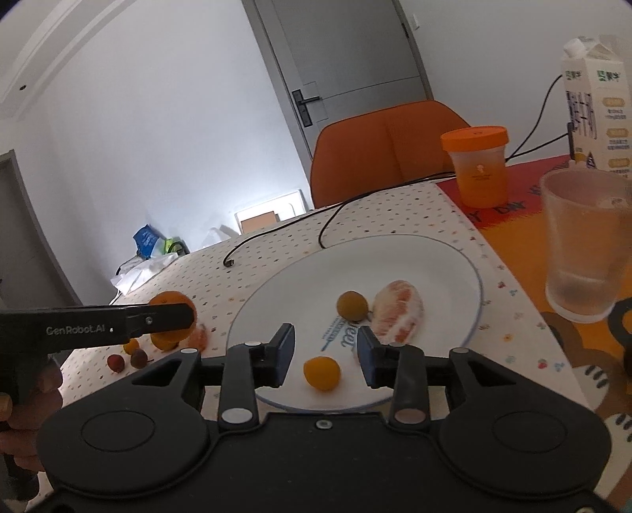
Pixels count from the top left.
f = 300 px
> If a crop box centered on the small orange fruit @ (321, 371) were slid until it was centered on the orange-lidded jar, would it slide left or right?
Right.
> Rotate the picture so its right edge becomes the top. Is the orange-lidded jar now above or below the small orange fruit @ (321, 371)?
Above.
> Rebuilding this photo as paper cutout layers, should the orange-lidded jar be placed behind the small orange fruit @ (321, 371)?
Yes.
